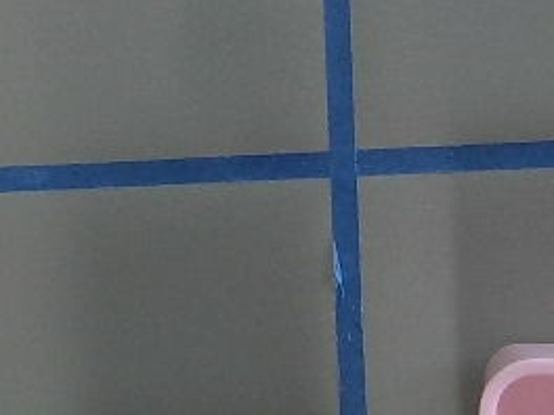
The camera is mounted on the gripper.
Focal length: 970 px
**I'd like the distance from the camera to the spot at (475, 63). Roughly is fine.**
about 36 cm

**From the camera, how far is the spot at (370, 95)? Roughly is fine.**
about 37 cm

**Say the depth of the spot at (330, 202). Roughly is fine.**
about 37 cm

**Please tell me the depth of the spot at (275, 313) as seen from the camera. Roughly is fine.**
about 37 cm

